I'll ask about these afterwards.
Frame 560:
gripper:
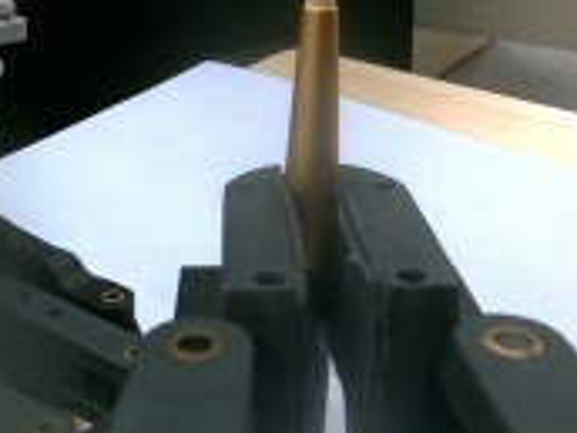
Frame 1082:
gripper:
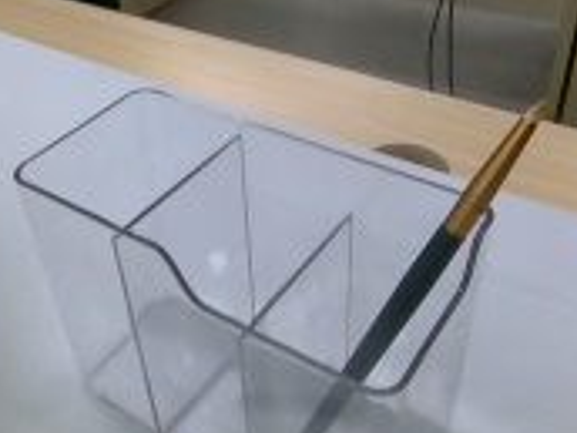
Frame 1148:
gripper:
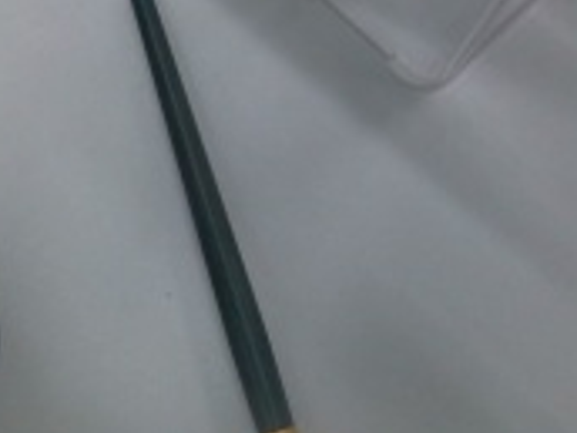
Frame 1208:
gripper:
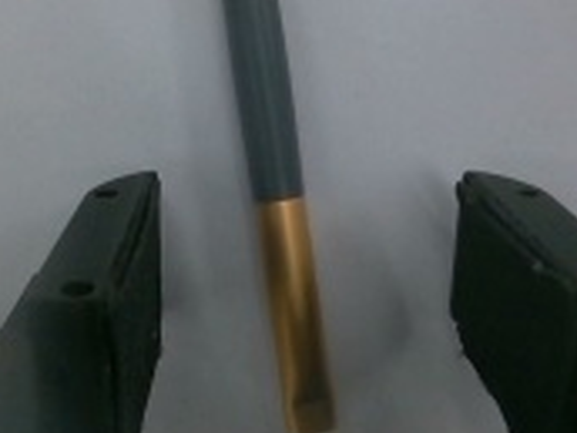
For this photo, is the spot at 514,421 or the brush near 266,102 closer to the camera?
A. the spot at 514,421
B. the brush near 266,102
A
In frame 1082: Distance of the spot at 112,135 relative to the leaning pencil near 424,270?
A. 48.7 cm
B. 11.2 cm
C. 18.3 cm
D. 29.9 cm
B
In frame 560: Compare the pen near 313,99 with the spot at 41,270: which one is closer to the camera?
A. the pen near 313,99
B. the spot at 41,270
A
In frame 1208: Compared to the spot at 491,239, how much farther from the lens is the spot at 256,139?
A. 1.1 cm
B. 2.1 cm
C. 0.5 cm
B
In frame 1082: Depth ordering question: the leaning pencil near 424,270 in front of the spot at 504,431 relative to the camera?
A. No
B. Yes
B
